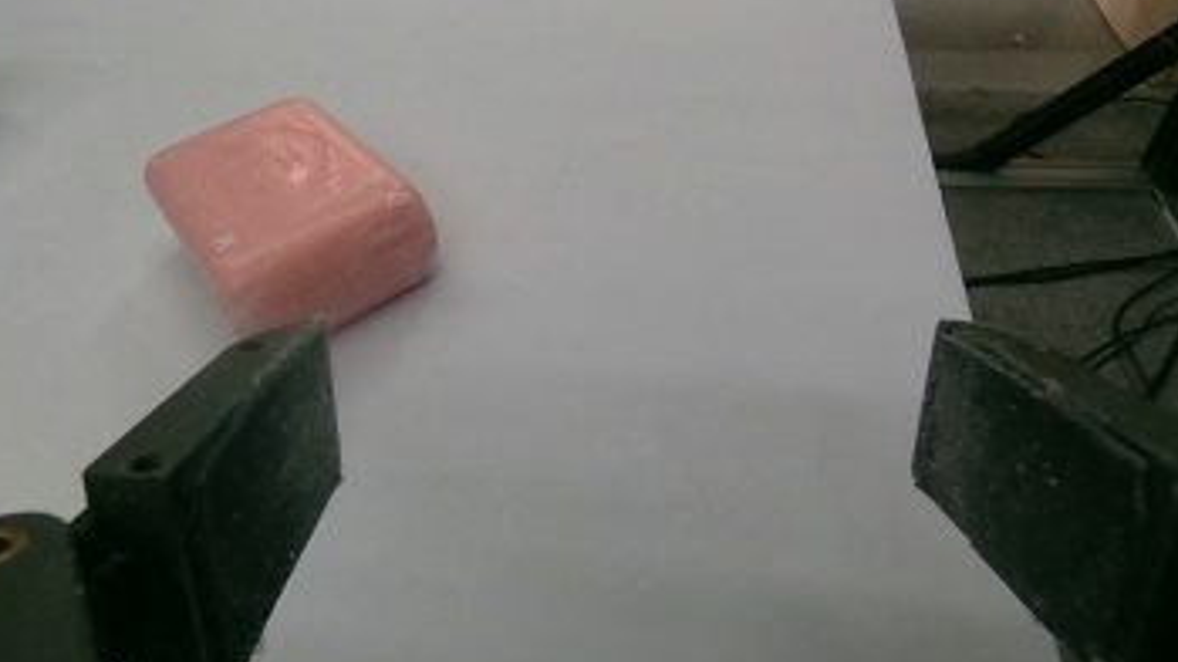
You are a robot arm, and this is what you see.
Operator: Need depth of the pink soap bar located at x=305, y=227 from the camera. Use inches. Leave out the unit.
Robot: 6.6
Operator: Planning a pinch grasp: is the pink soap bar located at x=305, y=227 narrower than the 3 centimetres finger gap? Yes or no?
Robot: No
